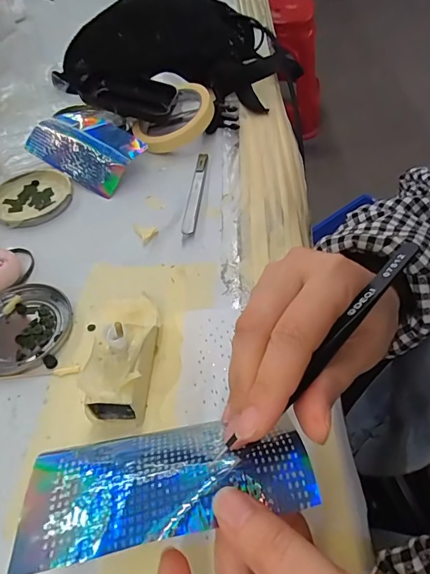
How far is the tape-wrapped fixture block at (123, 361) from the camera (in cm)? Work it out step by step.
Edges: (129, 299), (108, 421)
Real size across the line of sight ~ 8.4 cm
Apparent size = sqrt((129 - 108)**2 + (421 - 299)**2) = 124 px
Focal length ~ 420 px
Depth = focal length * real size / apparent size = 420 * 8.4 / 124 = 28.5 cm
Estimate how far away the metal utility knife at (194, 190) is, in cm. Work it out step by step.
Edges: (204, 153), (186, 237)
Real size across the line of sight ~ 8.7 cm
Apparent size = sqrt((204 - 186)**2 + (237 - 153)**2) = 86 px
Depth = focal length * real size / apparent size = 420 * 8.7 / 86 = 42.5 cm
